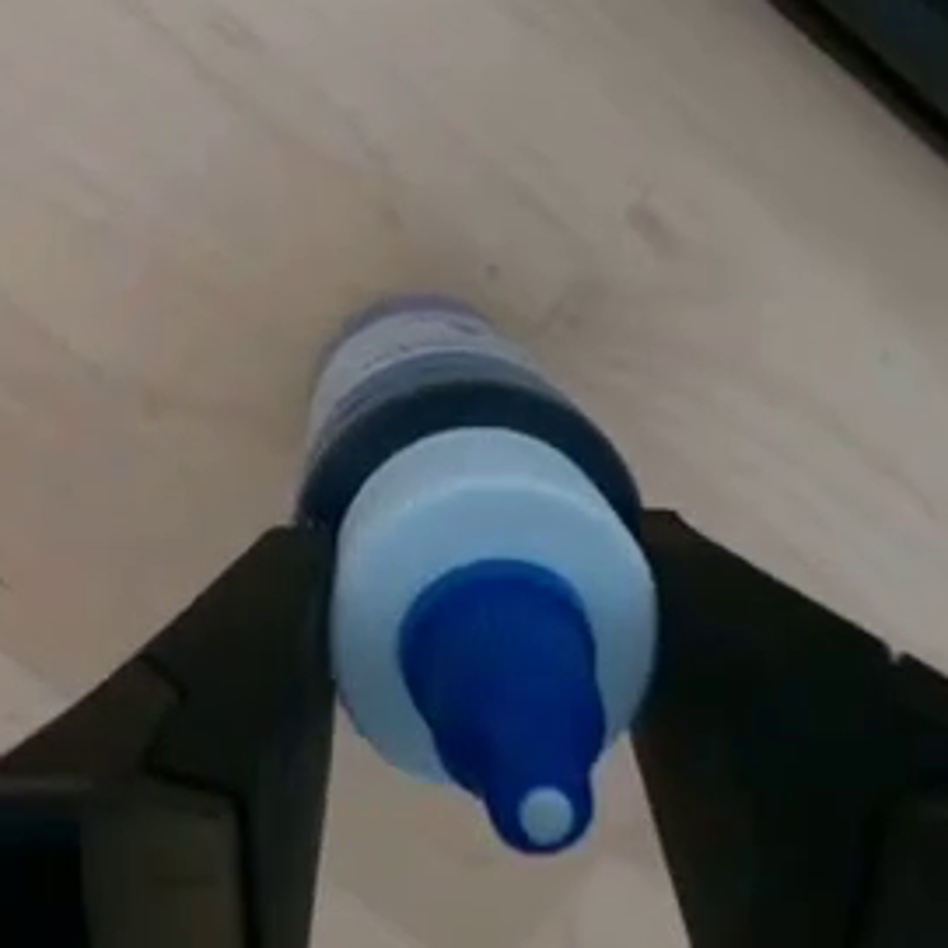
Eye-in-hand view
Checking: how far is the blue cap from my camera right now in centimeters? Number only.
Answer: 8.6
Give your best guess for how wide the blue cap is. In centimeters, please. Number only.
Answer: 1.3
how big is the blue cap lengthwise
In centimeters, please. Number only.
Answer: 2.2
